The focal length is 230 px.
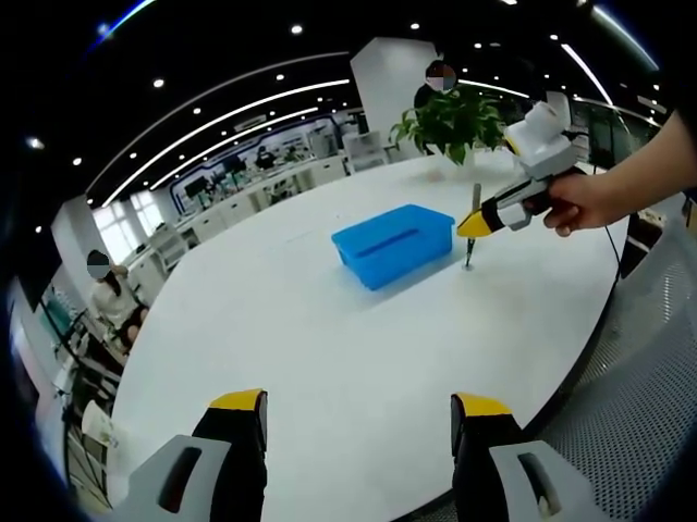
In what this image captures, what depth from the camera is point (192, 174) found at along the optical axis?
13.018 feet

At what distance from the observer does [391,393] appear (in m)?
0.19

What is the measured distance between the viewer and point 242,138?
4.11 meters

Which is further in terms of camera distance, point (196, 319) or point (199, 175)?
point (199, 175)

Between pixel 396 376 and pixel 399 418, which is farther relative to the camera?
pixel 396 376

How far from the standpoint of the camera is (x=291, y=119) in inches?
167.10

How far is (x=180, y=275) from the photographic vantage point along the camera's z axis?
65.3 cm

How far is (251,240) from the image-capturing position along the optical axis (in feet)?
2.16

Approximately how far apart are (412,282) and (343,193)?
614mm

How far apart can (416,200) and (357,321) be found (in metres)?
0.42

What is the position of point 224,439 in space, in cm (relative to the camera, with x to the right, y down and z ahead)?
(-4.9, 5.6, 5.7)

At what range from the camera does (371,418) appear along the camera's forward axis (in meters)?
0.18

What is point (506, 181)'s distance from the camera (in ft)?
1.93

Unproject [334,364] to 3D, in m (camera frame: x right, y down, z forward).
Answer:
(-0.029, 0.089, 0.236)

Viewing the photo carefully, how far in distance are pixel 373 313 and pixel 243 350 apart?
0.19m

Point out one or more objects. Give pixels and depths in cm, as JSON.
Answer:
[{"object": "table", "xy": [317, 338], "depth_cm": 27.3}]

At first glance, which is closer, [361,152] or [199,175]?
[361,152]

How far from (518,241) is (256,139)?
18.922ft
